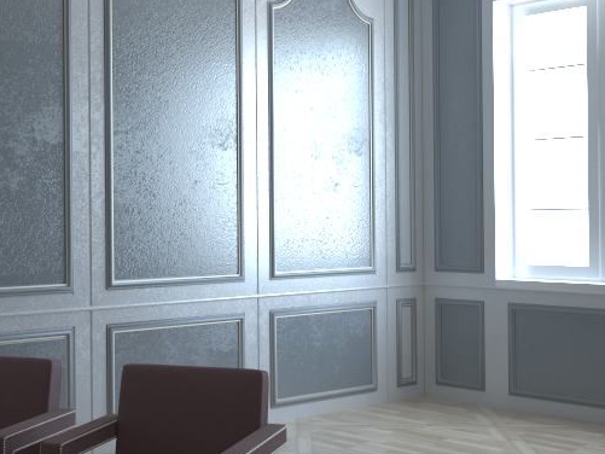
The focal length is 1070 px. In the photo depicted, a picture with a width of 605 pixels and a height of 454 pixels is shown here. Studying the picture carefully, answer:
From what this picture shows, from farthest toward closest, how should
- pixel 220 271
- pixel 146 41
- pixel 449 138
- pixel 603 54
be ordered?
pixel 449 138
pixel 603 54
pixel 220 271
pixel 146 41

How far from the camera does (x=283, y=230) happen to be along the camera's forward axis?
5612 mm

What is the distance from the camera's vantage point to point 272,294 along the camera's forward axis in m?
5.55

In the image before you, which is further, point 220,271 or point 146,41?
point 220,271

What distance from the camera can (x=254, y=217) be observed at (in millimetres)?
5467

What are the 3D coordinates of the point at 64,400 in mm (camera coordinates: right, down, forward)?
(-1047, 765, 4655)

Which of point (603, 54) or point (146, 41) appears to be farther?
point (603, 54)

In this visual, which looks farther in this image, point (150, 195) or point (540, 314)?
point (540, 314)

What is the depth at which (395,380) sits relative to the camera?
626 cm

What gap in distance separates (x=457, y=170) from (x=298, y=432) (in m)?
1.86

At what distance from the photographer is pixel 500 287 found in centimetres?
606

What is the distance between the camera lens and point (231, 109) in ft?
17.6

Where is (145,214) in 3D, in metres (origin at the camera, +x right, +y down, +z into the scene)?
(-0.73, -0.06, 4.97)

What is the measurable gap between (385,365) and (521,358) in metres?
0.74

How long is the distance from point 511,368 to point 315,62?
1982mm

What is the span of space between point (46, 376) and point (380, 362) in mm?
3131

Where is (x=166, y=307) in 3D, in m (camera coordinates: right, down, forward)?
(-0.65, 0.38, 5.06)

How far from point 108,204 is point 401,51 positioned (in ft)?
7.43

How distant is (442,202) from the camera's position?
6334 mm

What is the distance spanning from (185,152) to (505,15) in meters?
2.15

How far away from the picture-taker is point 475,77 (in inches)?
243

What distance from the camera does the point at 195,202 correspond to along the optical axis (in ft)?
17.0

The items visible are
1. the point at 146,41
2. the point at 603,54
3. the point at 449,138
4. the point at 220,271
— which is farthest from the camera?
the point at 449,138
